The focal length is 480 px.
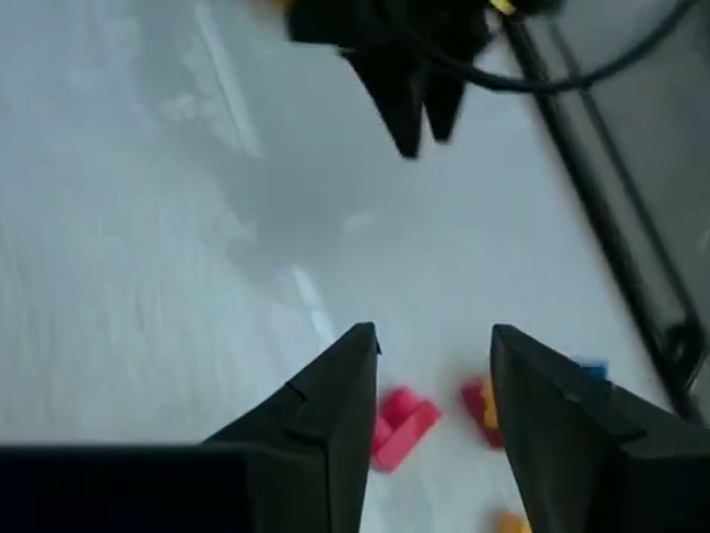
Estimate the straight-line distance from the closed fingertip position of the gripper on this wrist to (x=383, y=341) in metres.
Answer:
0.310

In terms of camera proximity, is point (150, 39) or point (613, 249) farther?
point (613, 249)

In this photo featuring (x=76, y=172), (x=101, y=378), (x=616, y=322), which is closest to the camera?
(x=101, y=378)

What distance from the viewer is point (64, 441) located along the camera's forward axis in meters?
0.331

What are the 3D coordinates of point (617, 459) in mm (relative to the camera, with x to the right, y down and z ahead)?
(34, 25, 59)

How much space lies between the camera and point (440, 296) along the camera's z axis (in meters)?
0.441

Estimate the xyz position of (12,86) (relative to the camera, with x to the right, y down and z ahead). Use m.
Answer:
(-0.263, -0.139, 0.387)

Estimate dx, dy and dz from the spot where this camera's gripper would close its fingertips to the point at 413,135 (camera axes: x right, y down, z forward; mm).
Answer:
(19, -101, 193)

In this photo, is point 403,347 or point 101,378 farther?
point 403,347

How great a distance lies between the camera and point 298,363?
0.389 m

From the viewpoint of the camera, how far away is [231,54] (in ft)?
1.472

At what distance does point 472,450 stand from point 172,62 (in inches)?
16.78

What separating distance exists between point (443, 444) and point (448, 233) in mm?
193

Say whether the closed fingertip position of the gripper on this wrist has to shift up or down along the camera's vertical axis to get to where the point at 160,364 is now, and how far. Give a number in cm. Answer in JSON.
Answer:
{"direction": "down", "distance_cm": 5.4}

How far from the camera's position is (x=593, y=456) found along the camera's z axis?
0.065m

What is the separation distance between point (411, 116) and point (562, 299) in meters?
0.286

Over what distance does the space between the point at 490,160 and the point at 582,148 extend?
135mm

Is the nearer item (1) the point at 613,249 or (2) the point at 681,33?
(1) the point at 613,249

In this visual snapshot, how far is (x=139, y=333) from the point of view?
1.192 ft

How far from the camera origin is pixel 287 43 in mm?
470

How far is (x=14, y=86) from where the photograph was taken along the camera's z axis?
38.7 centimetres

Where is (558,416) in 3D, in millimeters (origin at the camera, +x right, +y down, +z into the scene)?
(33, 24, 75)

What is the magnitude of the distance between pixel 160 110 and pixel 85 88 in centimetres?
5.8

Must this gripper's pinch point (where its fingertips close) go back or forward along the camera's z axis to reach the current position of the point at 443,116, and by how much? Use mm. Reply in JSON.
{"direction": "forward", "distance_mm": 228}

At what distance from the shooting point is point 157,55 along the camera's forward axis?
1.403 feet

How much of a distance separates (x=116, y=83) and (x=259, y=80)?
11.8cm

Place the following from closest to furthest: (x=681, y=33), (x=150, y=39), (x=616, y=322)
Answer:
(x=150, y=39), (x=616, y=322), (x=681, y=33)
